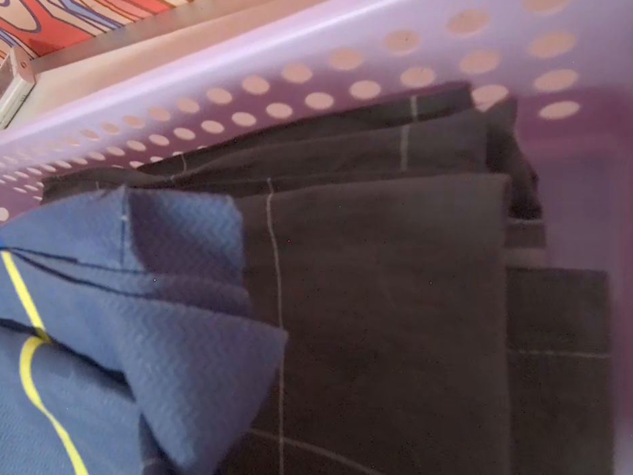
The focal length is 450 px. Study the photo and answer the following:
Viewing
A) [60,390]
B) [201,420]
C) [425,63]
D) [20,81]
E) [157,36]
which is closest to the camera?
[201,420]

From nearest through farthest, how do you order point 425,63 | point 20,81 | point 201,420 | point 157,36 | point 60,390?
point 201,420
point 60,390
point 425,63
point 157,36
point 20,81

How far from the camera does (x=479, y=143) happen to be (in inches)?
5.46

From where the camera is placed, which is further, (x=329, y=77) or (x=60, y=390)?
(x=329, y=77)

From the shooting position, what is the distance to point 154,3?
0.31 meters

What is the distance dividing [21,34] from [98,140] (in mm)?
281

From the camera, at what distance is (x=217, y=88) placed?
0.15 meters

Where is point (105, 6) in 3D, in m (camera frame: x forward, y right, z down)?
(0.317, -0.159, -0.165)

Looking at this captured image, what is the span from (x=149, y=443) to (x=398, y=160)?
0.10 m

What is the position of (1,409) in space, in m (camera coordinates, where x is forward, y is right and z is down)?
(0.134, -0.107, 0.056)

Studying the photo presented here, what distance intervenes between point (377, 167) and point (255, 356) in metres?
0.08

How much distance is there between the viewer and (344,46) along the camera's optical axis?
0.13 meters

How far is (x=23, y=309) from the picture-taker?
119 mm

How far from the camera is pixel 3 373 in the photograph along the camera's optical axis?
0.13 metres

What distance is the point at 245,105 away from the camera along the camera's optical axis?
0.16 m

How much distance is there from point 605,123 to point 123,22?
0.32 m

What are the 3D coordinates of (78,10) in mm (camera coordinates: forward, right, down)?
(324, -187, -168)

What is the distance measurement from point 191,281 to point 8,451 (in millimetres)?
112

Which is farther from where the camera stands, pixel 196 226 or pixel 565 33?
pixel 565 33

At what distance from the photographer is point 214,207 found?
9.2cm

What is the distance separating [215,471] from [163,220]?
4.8 centimetres

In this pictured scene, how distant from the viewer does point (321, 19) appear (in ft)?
0.41
